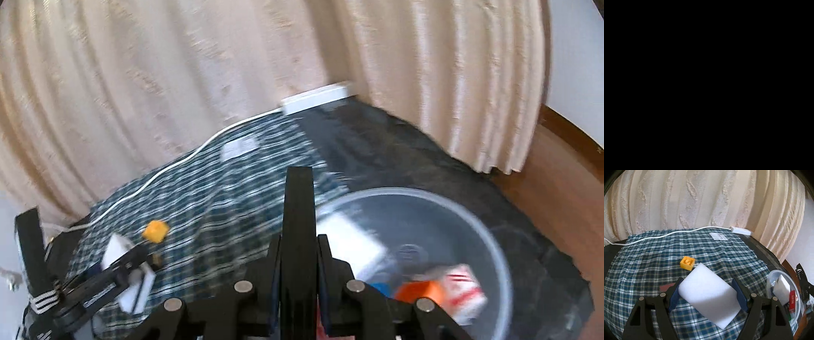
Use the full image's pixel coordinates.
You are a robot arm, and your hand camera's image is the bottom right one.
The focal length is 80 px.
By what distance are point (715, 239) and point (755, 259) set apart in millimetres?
201

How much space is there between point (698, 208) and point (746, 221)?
0.355 meters

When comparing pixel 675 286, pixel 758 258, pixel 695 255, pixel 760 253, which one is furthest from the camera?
pixel 760 253

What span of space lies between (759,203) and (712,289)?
58.0cm

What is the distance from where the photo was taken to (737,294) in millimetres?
89

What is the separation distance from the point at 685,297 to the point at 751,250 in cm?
37.3

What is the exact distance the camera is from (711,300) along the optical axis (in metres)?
0.086

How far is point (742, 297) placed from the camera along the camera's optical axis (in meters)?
0.073

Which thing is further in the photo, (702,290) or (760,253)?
(760,253)

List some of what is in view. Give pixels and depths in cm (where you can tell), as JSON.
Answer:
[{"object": "white label", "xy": [719, 236], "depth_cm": 39.9}, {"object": "plaid cloth", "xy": [656, 261], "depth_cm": 21.3}, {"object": "cream curtain", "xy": [709, 202], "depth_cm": 33.0}, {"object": "white power strip", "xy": [741, 231], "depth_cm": 48.3}, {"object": "white cable", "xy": [662, 236]}, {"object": "white foam block", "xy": [709, 294], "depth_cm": 8.9}]

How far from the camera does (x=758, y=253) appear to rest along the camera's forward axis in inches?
13.36

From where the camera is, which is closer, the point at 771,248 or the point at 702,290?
the point at 702,290

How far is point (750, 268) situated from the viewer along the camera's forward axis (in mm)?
256

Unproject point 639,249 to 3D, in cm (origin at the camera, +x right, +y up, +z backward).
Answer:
(-28.0, 3.4, -24.3)

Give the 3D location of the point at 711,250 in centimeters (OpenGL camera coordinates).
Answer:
(1.6, 2.6, -30.0)

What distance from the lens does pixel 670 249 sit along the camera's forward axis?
264 millimetres

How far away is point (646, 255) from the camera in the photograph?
0.743ft

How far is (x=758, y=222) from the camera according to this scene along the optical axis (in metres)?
0.442
